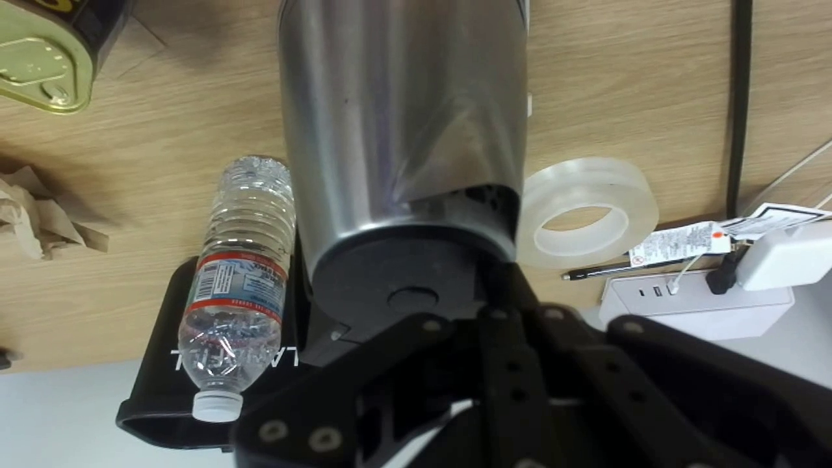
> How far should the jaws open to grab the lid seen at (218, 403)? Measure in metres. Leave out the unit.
0.028
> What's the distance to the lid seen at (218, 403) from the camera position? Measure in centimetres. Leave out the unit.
29.7
